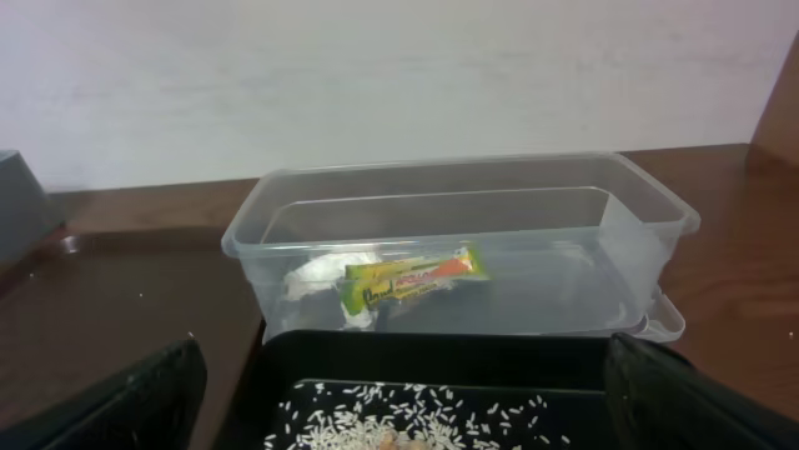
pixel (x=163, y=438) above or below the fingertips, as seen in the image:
below
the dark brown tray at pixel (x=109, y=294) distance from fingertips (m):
0.405
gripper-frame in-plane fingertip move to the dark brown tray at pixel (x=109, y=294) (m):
left: 0.279, down: 0.152
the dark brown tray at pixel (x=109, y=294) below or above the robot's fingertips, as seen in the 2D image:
above
